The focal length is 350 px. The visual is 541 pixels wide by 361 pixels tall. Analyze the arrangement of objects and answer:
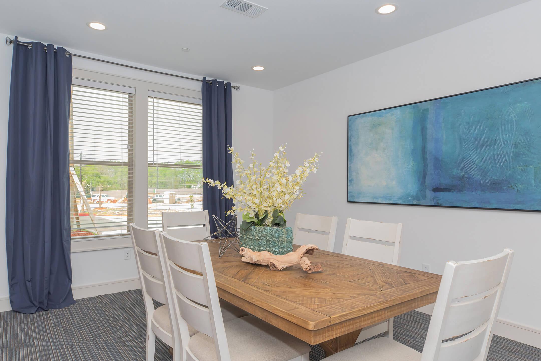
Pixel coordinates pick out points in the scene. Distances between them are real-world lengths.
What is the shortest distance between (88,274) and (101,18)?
2578 millimetres

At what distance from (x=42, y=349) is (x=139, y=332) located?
2.22 feet

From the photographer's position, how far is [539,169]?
263 centimetres

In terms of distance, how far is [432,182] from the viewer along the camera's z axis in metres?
3.29

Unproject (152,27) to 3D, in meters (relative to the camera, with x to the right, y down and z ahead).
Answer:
(-1.07, -1.39, 3.15)

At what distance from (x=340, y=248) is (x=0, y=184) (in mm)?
3625

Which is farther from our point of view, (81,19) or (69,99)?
(69,99)

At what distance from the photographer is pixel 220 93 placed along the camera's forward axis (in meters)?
4.65

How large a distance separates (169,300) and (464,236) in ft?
8.54

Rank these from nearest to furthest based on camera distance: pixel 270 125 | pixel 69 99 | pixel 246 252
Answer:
pixel 246 252
pixel 69 99
pixel 270 125

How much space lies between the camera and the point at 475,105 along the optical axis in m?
2.99

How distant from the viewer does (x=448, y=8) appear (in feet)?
9.27

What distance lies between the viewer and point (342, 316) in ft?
4.00

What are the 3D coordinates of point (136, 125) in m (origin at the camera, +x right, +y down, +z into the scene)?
(-1.59, -0.65, 4.11)

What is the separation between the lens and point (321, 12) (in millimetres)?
2910

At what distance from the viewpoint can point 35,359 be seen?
236 centimetres

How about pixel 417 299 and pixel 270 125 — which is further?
pixel 270 125

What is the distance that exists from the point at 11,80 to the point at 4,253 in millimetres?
1651

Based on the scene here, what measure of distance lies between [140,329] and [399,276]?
221cm

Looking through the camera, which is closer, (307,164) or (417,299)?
(417,299)

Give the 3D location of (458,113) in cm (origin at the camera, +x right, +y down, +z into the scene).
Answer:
(165, -59, 310)

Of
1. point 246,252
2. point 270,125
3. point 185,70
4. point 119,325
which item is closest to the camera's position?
point 246,252

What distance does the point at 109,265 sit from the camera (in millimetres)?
3868
